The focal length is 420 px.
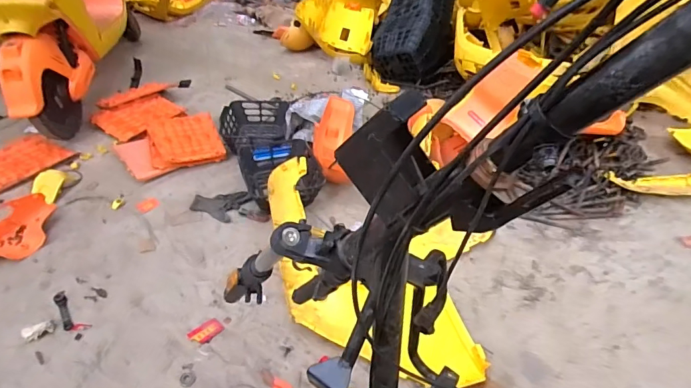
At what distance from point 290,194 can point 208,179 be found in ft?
1.399

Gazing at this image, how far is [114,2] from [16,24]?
79.8cm

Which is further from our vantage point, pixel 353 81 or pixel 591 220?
pixel 353 81

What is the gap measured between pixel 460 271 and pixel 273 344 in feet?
1.911

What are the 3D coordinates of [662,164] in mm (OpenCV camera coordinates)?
(1329, -124, 1767)

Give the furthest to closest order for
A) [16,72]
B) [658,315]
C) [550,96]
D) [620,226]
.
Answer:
[16,72] > [620,226] > [658,315] > [550,96]

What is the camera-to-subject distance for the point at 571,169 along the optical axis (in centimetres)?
161.6

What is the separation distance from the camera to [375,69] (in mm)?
2249

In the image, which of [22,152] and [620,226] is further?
[22,152]

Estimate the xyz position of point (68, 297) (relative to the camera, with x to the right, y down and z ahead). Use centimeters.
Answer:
(-75.2, 28.0, 114.3)

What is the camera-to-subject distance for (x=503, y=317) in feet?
3.867

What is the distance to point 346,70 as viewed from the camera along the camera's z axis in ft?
8.014

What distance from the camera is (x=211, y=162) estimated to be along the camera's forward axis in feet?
5.527

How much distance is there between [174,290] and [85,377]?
0.931 ft

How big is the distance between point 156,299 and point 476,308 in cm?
89.2

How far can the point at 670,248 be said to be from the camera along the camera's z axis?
55.46 inches

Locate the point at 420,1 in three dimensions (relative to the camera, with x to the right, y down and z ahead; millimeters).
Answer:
(388, -999, 2189)

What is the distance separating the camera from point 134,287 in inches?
46.80

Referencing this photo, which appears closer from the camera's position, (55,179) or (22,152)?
(55,179)

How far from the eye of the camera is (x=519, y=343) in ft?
3.692

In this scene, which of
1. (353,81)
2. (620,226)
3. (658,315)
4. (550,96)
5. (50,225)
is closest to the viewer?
(550,96)

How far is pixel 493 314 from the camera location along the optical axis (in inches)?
46.53

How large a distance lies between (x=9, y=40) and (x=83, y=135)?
466 mm
